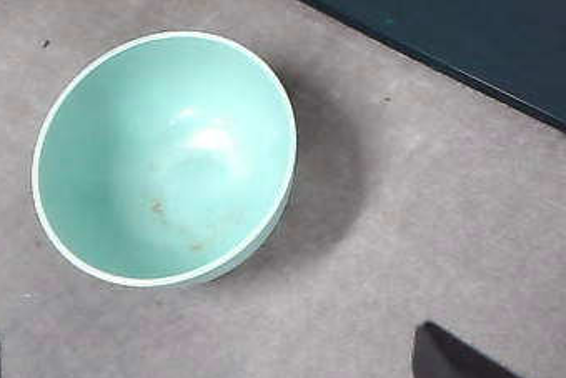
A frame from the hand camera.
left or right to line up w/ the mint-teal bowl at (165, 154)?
My answer: left.
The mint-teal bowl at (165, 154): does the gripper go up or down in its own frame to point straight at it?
You'd move down.
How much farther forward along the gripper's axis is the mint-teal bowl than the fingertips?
25.3 centimeters or so.
